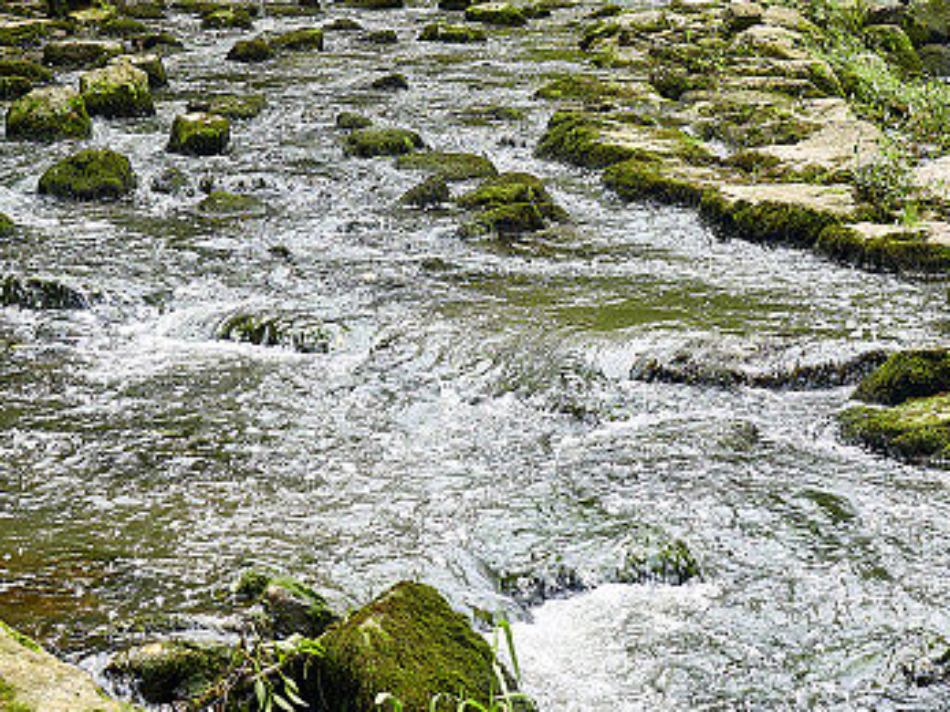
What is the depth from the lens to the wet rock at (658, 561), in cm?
460.5
